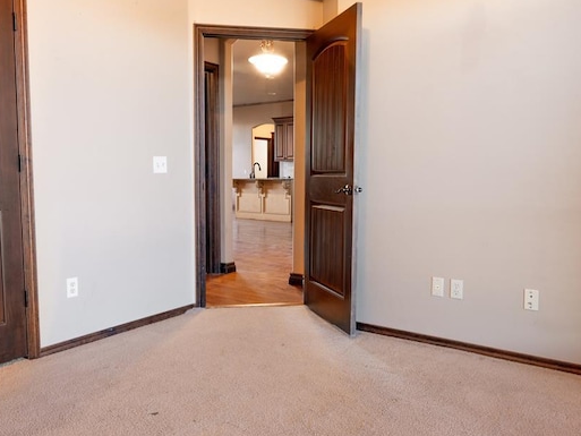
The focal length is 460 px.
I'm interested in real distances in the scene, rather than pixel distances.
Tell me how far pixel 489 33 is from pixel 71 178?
98.3 inches

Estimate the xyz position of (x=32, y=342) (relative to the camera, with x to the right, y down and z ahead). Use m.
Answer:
(-1.42, 0.68, 2.45)

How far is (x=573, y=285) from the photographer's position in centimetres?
242

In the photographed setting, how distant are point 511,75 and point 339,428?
2.02m

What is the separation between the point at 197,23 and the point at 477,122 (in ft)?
6.81

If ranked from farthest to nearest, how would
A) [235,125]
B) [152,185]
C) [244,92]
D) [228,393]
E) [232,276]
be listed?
[235,125] → [244,92] → [232,276] → [152,185] → [228,393]

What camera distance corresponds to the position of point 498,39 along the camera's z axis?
99.8 inches

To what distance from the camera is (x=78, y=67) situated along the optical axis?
2.60 m

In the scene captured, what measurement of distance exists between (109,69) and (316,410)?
7.50 feet

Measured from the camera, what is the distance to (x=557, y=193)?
2427 mm

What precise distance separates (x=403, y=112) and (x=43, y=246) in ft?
7.41

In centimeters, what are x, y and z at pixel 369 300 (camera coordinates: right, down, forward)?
(53, 55, 305)

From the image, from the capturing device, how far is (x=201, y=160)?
341 cm

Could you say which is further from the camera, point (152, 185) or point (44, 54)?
point (152, 185)

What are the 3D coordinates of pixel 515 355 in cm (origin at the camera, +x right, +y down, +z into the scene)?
(125, 76, 258)

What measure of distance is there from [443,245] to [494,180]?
468 mm

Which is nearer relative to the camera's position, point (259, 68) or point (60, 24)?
point (60, 24)

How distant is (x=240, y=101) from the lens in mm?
11197

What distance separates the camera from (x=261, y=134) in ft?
41.3

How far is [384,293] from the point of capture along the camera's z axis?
3.00 metres

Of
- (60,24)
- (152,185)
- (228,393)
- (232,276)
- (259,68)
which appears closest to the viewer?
(228,393)

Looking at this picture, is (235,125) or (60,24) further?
(235,125)

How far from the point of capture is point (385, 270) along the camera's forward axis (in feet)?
9.78
